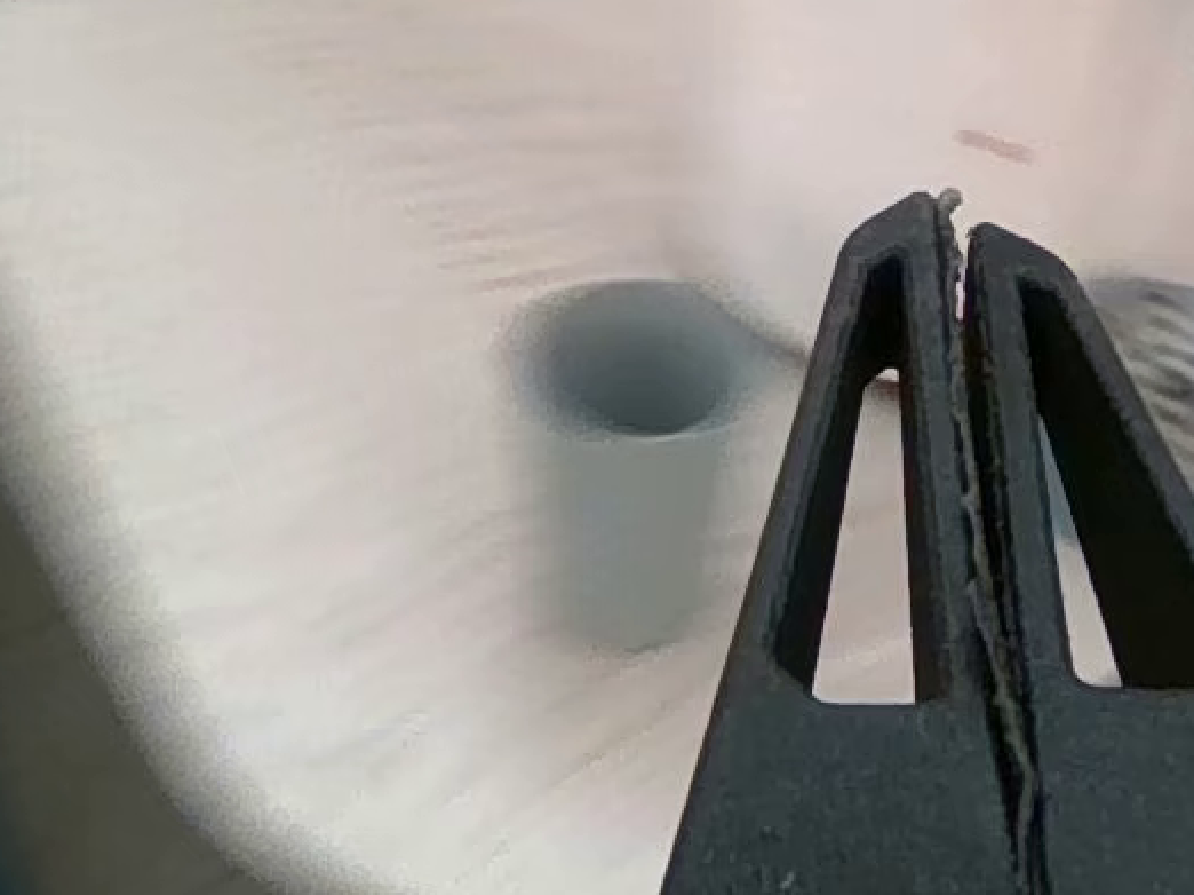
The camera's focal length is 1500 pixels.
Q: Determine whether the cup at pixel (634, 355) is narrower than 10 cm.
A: Yes.
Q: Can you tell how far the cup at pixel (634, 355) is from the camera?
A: 19.5 in.
